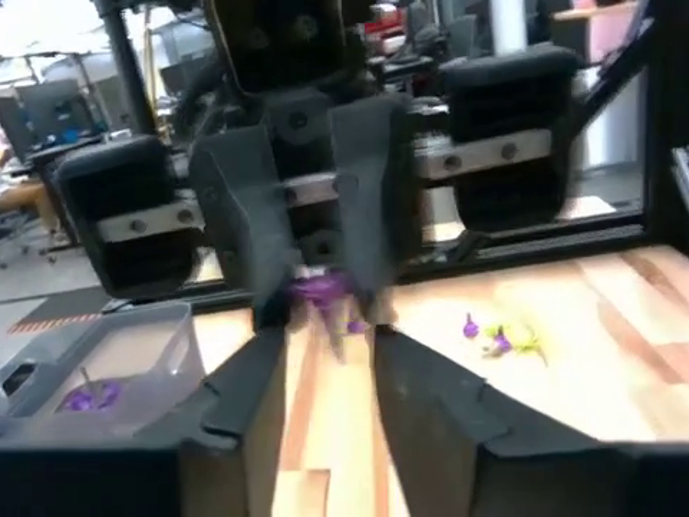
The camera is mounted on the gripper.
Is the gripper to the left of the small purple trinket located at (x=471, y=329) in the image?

yes

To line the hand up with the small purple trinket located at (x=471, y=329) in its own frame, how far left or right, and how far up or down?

17.1 cm right; 16.4 cm down

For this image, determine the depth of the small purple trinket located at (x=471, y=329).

approx. 46.1 cm

